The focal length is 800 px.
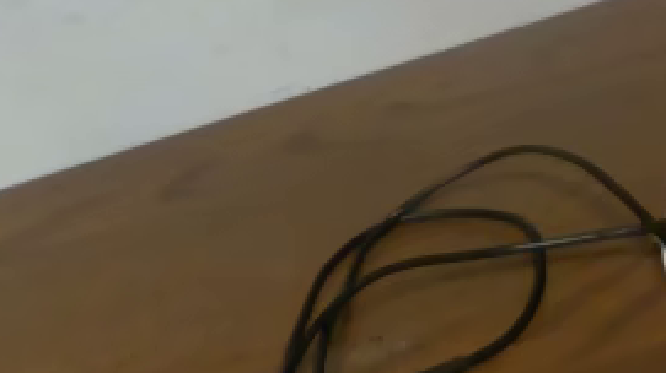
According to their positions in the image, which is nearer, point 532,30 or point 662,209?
point 662,209

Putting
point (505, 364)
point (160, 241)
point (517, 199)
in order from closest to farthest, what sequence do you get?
point (505, 364) → point (517, 199) → point (160, 241)

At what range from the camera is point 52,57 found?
56.0 cm

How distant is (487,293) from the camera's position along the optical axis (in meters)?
0.379

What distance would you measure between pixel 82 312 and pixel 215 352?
0.094 metres

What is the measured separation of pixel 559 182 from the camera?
0.448 metres

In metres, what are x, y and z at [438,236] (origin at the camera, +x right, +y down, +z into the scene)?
(0.052, 0.026, 0.424)

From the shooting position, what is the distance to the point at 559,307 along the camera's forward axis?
1.190 feet

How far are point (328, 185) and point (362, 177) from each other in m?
0.021

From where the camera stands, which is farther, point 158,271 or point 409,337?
point 158,271

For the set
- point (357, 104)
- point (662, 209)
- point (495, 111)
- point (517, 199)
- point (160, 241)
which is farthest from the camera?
point (357, 104)

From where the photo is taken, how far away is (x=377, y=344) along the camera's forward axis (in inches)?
14.21

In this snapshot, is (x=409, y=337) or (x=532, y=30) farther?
(x=532, y=30)

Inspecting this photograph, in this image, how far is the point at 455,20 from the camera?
2.074 feet

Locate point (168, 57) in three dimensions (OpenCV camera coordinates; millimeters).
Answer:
(-122, -95, 584)

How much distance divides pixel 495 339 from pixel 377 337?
0.166ft

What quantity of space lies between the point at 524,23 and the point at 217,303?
365 millimetres

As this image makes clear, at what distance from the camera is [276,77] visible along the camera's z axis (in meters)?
0.613

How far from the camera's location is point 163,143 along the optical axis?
0.600 metres

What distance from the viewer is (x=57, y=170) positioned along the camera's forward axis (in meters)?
0.597

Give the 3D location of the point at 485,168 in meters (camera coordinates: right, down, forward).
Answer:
(0.084, -0.010, 0.475)

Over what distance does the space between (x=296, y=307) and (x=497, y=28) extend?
33.9 centimetres

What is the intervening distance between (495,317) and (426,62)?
301 mm
